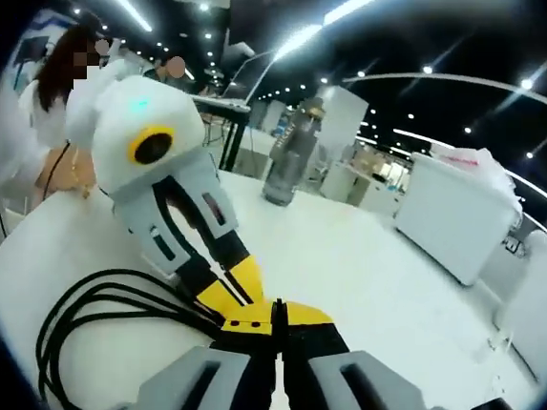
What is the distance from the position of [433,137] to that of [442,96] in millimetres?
1627

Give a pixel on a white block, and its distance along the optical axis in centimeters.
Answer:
[453,214], 39.7 centimeters

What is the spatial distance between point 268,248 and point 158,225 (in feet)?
0.551

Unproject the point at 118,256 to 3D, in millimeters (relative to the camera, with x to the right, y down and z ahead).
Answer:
(-152, 50, 150)

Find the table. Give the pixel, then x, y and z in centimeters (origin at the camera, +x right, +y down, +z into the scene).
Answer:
(353, 252), at (14.5, 8.7, 34.1)

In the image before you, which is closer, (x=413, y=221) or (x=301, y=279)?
(x=301, y=279)

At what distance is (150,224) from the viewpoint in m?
0.120

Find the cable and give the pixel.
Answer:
(105,295)

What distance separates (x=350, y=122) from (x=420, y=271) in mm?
4973

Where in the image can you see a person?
(38, 118)

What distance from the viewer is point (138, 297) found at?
0.410 feet

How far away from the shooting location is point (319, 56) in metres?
3.447

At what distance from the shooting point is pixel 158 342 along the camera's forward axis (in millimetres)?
99

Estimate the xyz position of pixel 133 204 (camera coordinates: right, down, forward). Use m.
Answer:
(-0.098, 0.000, 0.116)

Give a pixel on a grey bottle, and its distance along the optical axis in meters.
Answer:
[284,166], 0.404 meters

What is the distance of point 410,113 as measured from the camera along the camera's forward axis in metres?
3.722

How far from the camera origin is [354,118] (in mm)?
4489

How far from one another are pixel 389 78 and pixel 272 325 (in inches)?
180.80

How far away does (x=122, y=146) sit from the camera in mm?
77

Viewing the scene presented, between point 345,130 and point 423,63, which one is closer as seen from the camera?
point 423,63

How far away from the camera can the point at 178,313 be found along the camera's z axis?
0.420 feet

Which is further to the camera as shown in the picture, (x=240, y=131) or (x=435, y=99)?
(x=435, y=99)
